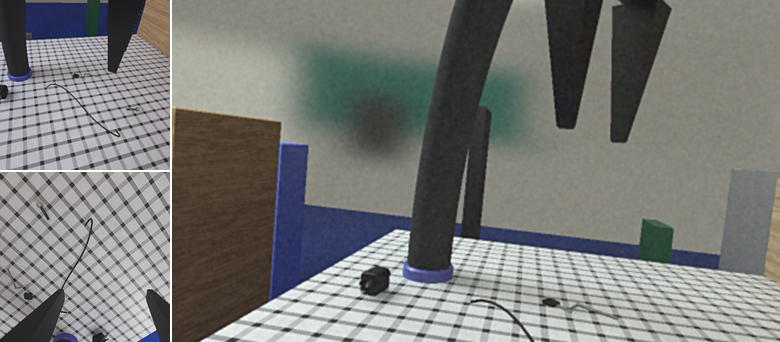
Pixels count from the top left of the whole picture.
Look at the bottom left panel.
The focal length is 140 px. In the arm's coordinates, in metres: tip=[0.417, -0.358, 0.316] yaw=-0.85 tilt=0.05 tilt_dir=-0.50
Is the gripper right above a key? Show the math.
Key: at (28, 294)
Where the gripper would land: (101, 239)
Error right in the image ~ -0.224 m
Error up in the image ~ -0.164 m
Image right, in the arm's axes = (cos(yaw), sin(yaw)) = (cos(-0.85), sin(-0.85)) = (0.660, -0.751)
Image up, in the arm's axes = (-sin(yaw), cos(yaw)) = (0.751, 0.660)
Move = error right * image right + error up * image up = -0.224 * (0.660, -0.751) + (-0.164) * (0.751, 0.660) = (-0.271, 0.060) m
Target = tip + move = (0.417, -0.358) + (-0.271, 0.060) = (0.146, -0.298) m
Length of the move = sqrt((-0.271)**2 + 0.060**2) = 0.278 m
Lined up (within 0.02 m)? 0.278 >= 0.02, so no
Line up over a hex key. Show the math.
Hex key: at (12, 280)
Where the gripper would land: (101, 239)
Error right in the image ~ -0.258 m
Error up in the image ~ -0.117 m
Image right, in the arm's axes = (cos(yaw), sin(yaw)) = (cos(-0.85), sin(-0.85)) = (0.660, -0.751)
Image up, in the arm's axes = (-sin(yaw), cos(yaw)) = (0.751, 0.660)
Move = error right * image right + error up * image up = -0.258 * (0.660, -0.751) + (-0.117) * (0.751, 0.660) = (-0.258, 0.117) m
Target = tip + move = (0.417, -0.358) + (-0.258, 0.117) = (0.159, -0.241) m
Length of the move = sqrt((-0.258)**2 + 0.117**2) = 0.283 m
Lined up already (within 0.02 m)? 0.283 >= 0.02, so no
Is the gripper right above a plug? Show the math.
Plug: at (100, 338)
Where the gripper would land: (101, 239)
Error right in the image ~ -0.009 m
Error up in the image ~ -0.326 m
Image right, in the arm's axes = (cos(yaw), sin(yaw)) = (cos(-0.85), sin(-0.85)) = (0.660, -0.751)
Image up, in the arm's axes = (-sin(yaw), cos(yaw)) = (0.751, 0.660)
Move = error right * image right + error up * image up = -0.009 * (0.660, -0.751) + (-0.326) * (0.751, 0.660) = (-0.251, -0.208) m
Target = tip + move = (0.417, -0.358) + (-0.251, -0.208) = (0.166, -0.566) m
Length of the move = sqrt((-0.251)**2 + (-0.208)**2) = 0.326 m
Lined up (within 0.02 m)? 0.326 >= 0.02, so no
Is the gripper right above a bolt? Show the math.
Bolt: at (40, 206)
Where the gripper would land: (101, 239)
Error right in the image ~ -0.143 m
Error up in the image ~ 0.083 m
Image right, in the arm's axes = (cos(yaw), sin(yaw)) = (cos(-0.85), sin(-0.85)) = (0.660, -0.751)
Image up, in the arm's axes = (-sin(yaw), cos(yaw)) = (0.751, 0.660)
Move = error right * image right + error up * image up = -0.143 * (0.660, -0.751) + 0.083 * (0.751, 0.660) = (-0.032, 0.162) m
Target = tip + move = (0.417, -0.358) + (-0.032, 0.162) = (0.385, -0.196) m
Length of the move = sqrt((-0.032)**2 + 0.162**2) = 0.165 m
Lined up (within 0.02 m)? 0.165 >= 0.02, so no
